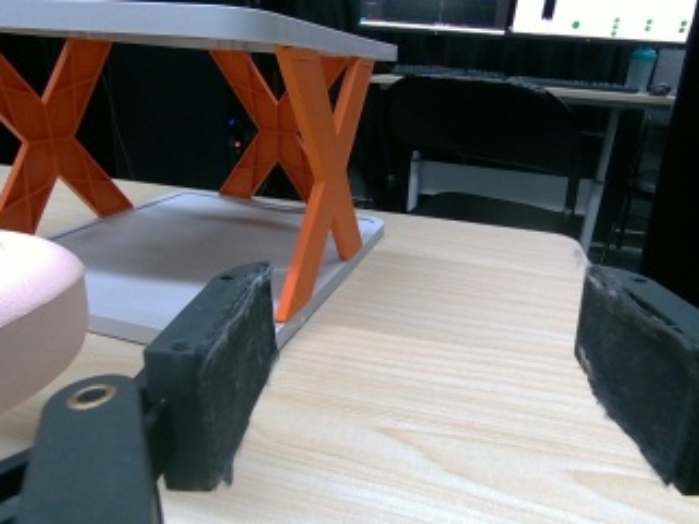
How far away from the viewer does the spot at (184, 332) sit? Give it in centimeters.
about 7.3 centimeters
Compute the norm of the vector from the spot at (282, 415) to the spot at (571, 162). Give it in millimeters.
about 922 millimeters
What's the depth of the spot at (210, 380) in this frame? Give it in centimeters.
about 7.0 centimeters
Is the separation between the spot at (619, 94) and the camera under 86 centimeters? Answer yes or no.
no
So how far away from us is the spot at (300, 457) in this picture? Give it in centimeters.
about 20.4 centimeters
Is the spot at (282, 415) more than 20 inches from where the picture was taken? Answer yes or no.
no
